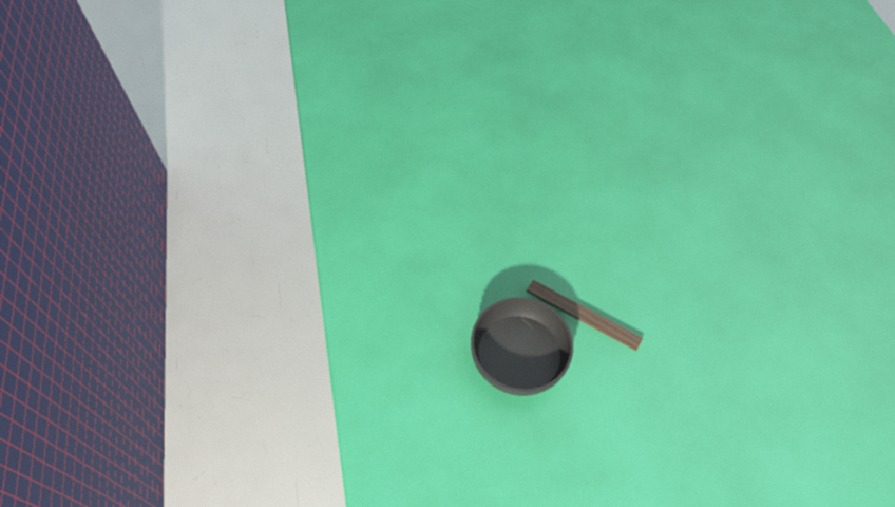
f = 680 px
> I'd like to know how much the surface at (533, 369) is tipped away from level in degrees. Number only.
0
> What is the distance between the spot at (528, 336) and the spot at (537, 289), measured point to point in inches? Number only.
1.4
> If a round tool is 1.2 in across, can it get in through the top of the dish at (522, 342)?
Yes.
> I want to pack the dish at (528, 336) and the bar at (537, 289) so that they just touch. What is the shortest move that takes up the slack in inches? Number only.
0.5
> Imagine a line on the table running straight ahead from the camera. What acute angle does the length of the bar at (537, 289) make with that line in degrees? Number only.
59
